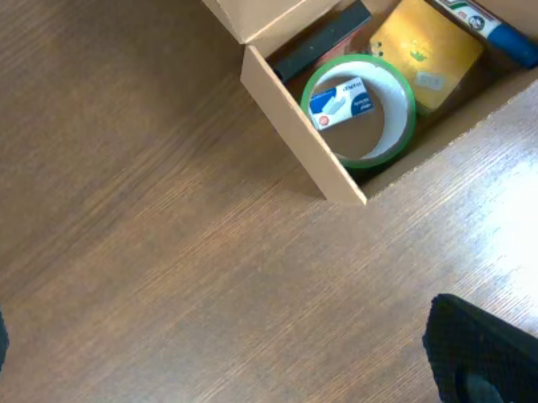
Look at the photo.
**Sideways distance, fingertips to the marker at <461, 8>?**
19.4 centimeters right

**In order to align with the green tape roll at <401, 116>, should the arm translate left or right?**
right

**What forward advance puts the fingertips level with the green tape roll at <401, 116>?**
25.6 centimeters

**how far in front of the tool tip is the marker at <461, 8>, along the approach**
29.9 centimeters

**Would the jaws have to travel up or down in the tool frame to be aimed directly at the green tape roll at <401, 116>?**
down

